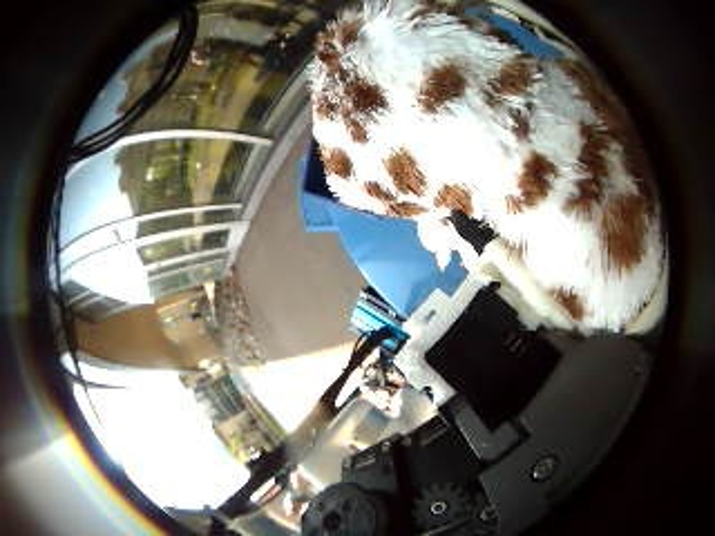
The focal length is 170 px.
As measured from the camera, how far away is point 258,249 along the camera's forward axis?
253.6 cm

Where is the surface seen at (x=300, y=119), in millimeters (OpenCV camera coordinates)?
(-547, -1414, 1298)

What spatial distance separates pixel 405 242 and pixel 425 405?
1.219 ft

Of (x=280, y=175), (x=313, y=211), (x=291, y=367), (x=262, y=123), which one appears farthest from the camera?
(x=291, y=367)

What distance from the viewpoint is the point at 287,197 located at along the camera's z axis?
1.829 metres

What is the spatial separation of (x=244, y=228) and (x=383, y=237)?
297.1 centimetres

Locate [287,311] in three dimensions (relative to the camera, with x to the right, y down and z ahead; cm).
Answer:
(-102.5, 71.9, 236.4)

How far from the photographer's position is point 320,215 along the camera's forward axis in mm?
940

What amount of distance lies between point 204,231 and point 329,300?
223.0 centimetres

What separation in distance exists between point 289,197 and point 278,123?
0.826 metres

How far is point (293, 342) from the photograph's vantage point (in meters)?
2.490

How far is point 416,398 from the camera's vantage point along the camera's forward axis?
11.63 inches

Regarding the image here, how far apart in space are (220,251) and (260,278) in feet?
3.580

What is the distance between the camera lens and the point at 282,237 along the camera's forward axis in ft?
6.672

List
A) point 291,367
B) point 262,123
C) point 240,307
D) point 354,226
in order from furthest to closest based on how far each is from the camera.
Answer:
1. point 240,307
2. point 291,367
3. point 262,123
4. point 354,226

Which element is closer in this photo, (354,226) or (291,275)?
(354,226)

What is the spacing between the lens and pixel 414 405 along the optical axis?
28.2cm

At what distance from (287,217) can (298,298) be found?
40.02 inches

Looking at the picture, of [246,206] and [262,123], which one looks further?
[246,206]

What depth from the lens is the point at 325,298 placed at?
5.870ft

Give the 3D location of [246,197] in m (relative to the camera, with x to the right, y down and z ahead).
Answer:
(-1.501, -0.902, 1.992)

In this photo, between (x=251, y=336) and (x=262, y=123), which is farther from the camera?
(x=251, y=336)

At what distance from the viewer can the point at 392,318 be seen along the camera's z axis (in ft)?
1.684
